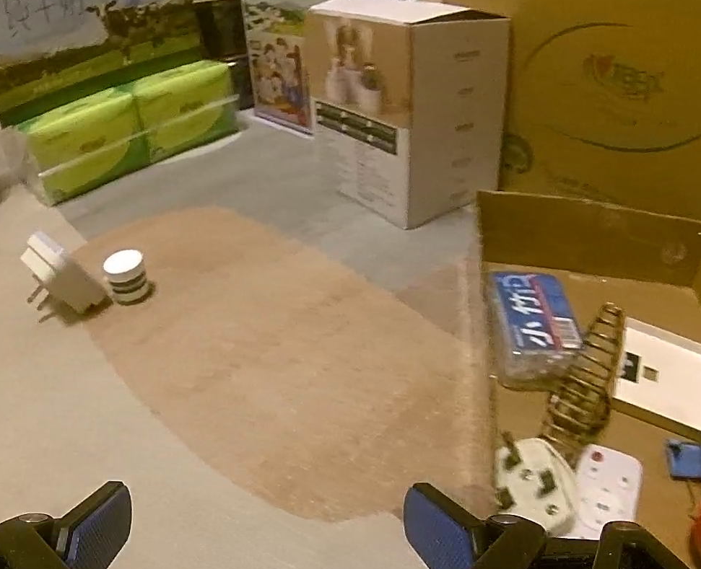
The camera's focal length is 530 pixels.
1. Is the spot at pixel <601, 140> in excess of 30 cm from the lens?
Yes.
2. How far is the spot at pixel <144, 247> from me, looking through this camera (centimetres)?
45.4
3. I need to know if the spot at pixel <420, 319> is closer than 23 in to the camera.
Yes.
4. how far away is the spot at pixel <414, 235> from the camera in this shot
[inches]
18.2
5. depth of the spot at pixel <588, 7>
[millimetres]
372
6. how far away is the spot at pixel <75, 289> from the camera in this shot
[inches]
14.2
